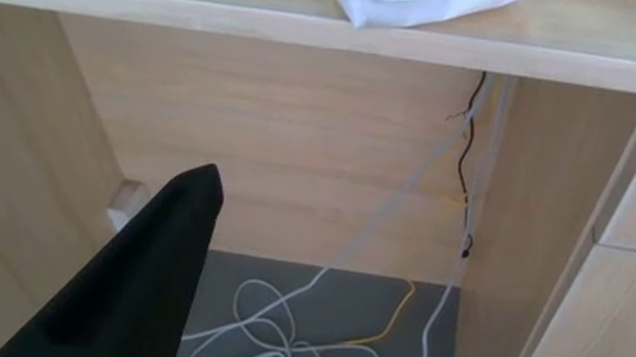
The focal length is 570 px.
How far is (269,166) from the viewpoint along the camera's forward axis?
104.7 centimetres

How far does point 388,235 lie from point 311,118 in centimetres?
30.4

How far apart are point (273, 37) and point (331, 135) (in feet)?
2.085

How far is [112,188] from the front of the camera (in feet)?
3.713

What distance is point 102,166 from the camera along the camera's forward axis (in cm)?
109.3

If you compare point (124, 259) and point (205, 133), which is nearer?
point (124, 259)

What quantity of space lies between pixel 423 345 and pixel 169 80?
679mm

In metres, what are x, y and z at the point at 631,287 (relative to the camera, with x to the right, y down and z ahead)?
(0.247, 0.086, 0.411)

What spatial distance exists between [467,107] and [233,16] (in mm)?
581

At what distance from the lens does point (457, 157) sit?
0.917m

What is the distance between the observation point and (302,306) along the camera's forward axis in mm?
1172

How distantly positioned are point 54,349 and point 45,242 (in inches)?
40.04

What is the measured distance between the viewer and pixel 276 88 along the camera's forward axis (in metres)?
0.922

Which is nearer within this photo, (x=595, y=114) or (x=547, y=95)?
(x=595, y=114)

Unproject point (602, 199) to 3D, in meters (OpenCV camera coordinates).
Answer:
(0.199, 0.015, 0.372)

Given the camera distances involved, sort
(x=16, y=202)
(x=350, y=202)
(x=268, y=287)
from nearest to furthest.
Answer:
1. (x=16, y=202)
2. (x=350, y=202)
3. (x=268, y=287)

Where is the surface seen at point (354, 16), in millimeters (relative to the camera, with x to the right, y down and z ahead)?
(19, -81, 289)

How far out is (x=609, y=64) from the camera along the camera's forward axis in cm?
28.2

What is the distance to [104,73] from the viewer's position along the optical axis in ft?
3.226

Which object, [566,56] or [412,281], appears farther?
[412,281]

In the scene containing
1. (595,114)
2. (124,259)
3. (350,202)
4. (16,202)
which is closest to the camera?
(124,259)

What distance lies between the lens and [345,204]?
1.072 m

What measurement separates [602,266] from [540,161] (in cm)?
19.3
